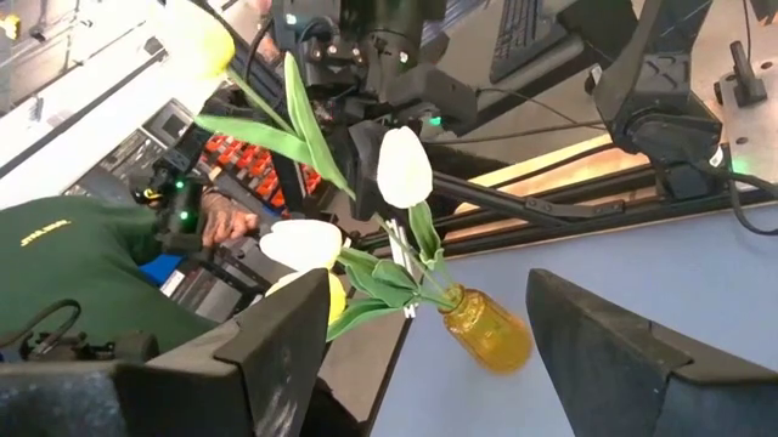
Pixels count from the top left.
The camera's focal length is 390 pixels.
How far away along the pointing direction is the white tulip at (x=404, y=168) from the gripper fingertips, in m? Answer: 0.120 m along the approach axis.
